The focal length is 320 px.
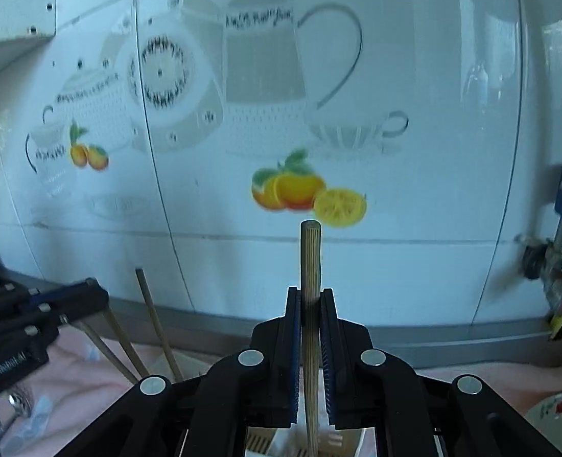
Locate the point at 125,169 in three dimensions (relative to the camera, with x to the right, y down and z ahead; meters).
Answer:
(-0.163, -0.060, 0.295)

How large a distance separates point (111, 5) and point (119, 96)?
9.7 cm

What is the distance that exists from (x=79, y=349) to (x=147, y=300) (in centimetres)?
30.2

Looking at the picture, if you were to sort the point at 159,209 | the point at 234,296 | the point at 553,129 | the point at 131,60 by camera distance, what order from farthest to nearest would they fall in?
the point at 234,296, the point at 159,209, the point at 131,60, the point at 553,129

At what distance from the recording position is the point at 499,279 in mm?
265

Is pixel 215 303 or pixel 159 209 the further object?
pixel 215 303

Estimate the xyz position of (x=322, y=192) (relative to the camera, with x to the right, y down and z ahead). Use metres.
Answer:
(0.035, -0.030, 0.264)

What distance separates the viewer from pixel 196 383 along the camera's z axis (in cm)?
7.7

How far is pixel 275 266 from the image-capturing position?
311 millimetres

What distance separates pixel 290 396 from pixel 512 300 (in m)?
0.327

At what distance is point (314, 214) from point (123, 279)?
0.272 m

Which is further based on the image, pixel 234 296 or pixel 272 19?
pixel 234 296

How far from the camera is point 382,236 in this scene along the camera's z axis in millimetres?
271

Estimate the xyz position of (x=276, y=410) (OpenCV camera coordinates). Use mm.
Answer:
(-2, 44, 67)

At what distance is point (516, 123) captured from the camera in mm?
194

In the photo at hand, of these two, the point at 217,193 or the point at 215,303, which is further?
the point at 215,303

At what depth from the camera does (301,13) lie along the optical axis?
0.196 metres

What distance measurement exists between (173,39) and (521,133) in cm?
30.7

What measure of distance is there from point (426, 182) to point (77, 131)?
359 millimetres

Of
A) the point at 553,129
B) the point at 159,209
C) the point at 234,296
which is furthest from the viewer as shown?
the point at 234,296

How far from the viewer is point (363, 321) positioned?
32.4 centimetres

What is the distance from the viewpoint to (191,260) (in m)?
0.332

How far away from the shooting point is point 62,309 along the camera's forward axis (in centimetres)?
14.8
